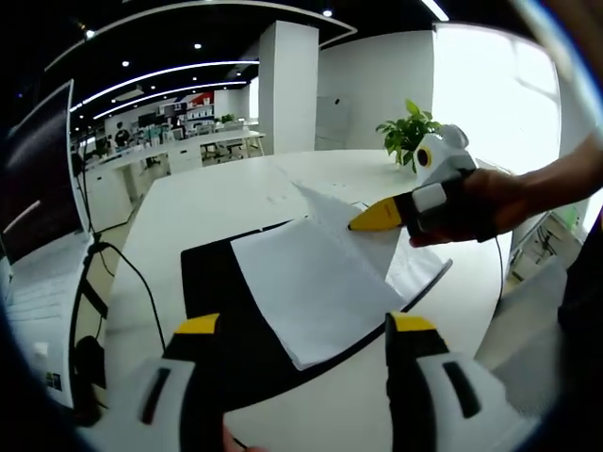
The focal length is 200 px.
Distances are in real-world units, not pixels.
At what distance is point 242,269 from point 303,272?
0.107 metres

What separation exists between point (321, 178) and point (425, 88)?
94.31 inches

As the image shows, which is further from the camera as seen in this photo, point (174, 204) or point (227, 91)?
point (227, 91)

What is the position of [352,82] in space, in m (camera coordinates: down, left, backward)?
(-2.376, -0.805, -2.588)

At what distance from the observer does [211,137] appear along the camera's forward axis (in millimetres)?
2377

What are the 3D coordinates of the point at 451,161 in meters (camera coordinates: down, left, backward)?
(-0.071, -0.162, -0.165)

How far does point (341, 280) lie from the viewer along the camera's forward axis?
1.011 ft

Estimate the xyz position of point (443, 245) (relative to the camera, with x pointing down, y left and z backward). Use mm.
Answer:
(47, -338, -396)

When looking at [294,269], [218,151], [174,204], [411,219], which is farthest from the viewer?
[218,151]

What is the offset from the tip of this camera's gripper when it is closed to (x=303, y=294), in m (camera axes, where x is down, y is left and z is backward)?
(0.044, 0.004, -0.171)

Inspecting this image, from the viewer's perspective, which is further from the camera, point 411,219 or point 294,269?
point 294,269

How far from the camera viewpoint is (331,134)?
3.312 meters

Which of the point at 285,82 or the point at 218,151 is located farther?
the point at 218,151

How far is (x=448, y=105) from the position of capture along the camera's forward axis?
5.258 feet

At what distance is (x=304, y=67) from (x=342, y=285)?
10.273 ft

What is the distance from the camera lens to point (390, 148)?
2.899ft

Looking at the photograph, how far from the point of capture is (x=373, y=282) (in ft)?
0.980

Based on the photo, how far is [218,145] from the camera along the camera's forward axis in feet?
13.022

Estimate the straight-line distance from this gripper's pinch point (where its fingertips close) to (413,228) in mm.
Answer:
137

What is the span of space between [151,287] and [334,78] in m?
3.863

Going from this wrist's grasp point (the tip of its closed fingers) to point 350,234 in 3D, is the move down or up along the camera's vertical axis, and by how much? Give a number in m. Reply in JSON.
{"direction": "up", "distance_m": 0.051}

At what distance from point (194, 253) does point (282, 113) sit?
9.000 ft

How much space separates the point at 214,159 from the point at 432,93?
438.9cm

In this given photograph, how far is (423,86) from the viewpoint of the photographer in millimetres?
1742

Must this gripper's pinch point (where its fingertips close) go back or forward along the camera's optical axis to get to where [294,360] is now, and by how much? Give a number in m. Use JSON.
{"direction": "forward", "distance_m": 0.082}

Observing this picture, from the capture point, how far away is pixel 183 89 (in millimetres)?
4359

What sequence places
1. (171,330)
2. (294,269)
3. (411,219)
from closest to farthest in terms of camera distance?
(411,219) → (171,330) → (294,269)
